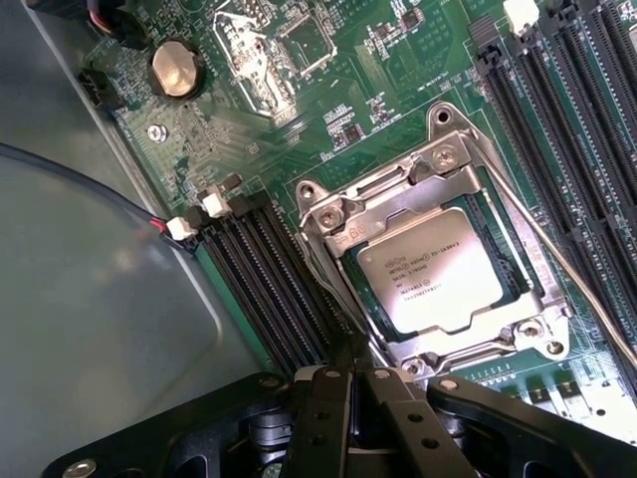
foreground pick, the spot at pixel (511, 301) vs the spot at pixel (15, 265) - the spot at pixel (15, 265)
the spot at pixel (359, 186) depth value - 15 cm
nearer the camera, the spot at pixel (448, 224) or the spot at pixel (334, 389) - the spot at pixel (334, 389)
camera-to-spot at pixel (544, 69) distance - 12 cm
